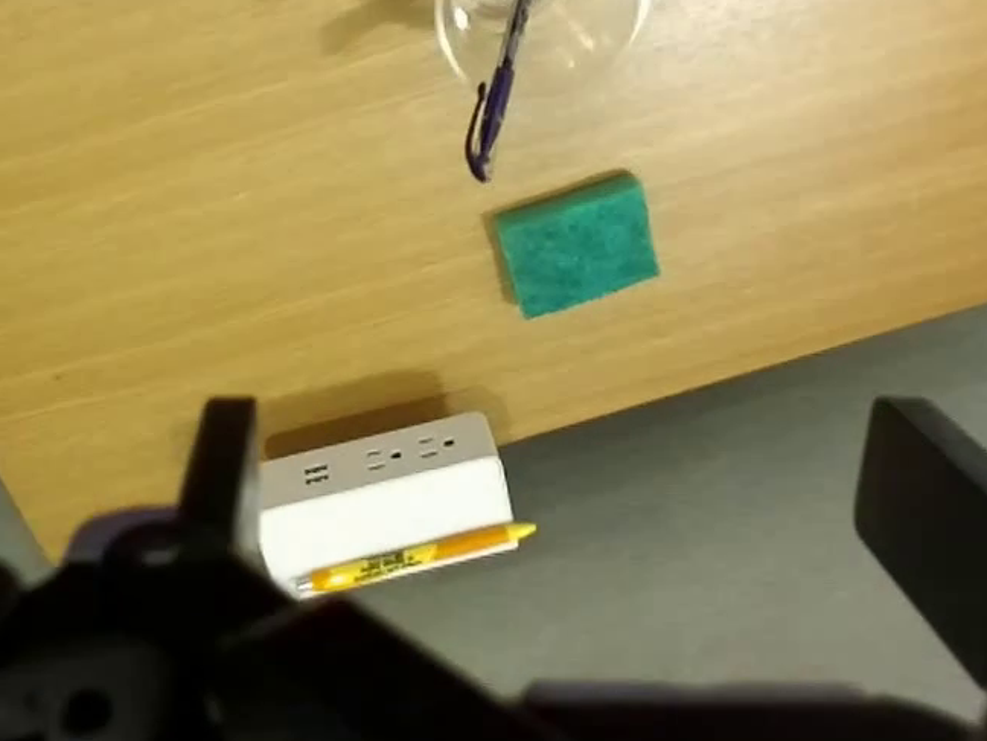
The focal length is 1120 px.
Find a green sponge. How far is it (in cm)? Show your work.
Position in the image: (576, 247)
Edges: (507, 269), (647, 222)
Span in the image = √((647 − 507)² + (269 − 222)²) = 148 px
Physical span ≈ 8.1 cm
Distance from the camera = focal length × physical span / span in the image = 1120 × 8.1 / 148 = 61.3 cm
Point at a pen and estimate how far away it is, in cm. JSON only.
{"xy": [373, 567], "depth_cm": 66.9}
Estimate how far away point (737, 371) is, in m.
0.702
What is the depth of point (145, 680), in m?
0.113
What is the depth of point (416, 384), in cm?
67.6
